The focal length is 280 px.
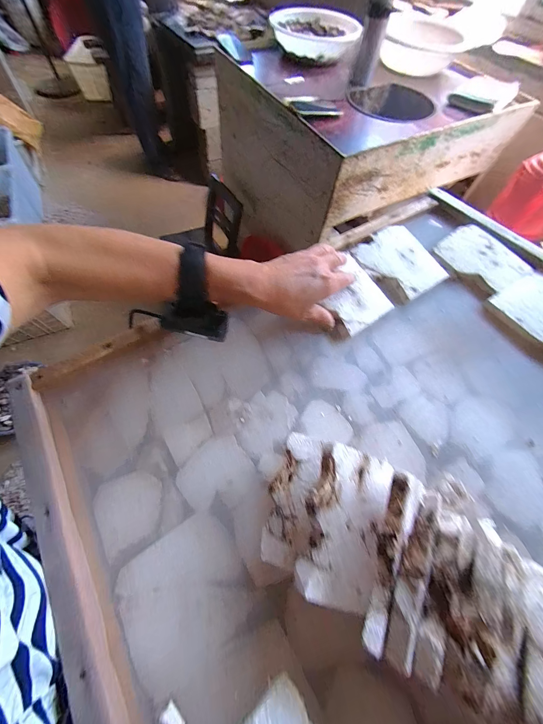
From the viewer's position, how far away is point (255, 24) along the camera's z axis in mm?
1349

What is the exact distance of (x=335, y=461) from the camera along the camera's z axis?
0.807 feet

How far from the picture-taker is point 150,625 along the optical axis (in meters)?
0.247

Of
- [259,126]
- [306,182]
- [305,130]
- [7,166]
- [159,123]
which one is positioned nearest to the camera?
[305,130]

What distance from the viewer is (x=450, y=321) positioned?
38.6cm

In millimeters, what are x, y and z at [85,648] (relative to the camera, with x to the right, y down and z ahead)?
(-130, 198, 203)

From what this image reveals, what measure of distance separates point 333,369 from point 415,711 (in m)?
0.300

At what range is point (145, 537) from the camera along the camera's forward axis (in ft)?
0.914

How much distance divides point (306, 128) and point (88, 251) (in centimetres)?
77.8

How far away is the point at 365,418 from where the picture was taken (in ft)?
1.169

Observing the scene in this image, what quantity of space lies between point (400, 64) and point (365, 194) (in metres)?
0.545

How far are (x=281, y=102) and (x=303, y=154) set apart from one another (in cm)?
15.1

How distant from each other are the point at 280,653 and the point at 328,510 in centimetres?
13.1

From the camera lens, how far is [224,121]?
1.036 metres

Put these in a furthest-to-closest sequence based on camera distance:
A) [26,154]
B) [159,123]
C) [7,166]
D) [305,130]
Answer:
1. [159,123]
2. [26,154]
3. [7,166]
4. [305,130]

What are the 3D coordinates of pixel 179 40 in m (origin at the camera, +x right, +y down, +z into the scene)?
(-0.528, -1.841, 1.444)

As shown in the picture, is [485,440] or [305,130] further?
[305,130]

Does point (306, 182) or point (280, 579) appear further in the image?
point (306, 182)

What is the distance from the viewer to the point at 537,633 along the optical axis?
0.622 feet

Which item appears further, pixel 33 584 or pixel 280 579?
pixel 280 579

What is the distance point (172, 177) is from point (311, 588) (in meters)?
2.471

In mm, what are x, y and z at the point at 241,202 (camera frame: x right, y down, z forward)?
(-139, -722, 1194)

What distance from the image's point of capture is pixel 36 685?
0.611ft
